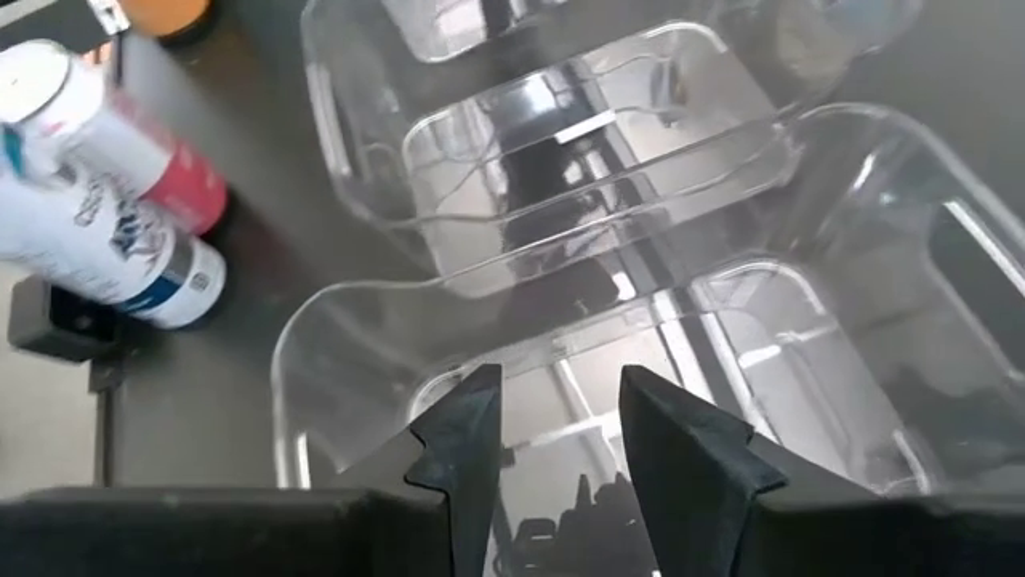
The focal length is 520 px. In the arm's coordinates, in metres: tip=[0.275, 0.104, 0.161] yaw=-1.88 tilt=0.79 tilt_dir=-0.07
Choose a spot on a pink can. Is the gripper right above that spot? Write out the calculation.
Pink can: pixel (76, 117)
Spot straight below the gripper: (613, 458)
Gap right in the image ≈ -0.247 m
Gap up in the image ≈ 0.156 m
Image right, in the arm's axes = (cos(yaw), sin(yaw)) = (cos(-1.88), sin(-1.88)) = (-0.304, -0.953)
Image up, in the arm's axes = (-sin(yaw), cos(yaw)) = (0.953, -0.304)
Move = gap right × image right + gap up × image up = -0.247 × (-0.304, -0.953) + 0.156 × (0.953, -0.304) = (0.224, 0.188) m
Goal = tip + move = (0.275, 0.104) + (0.224, 0.188) = (0.499, 0.292) m
Distance to move = √(0.224² + 0.188²) = 0.292 m
Lined up (within 0.02 m)? 0.292 ≥ 0.02, so no
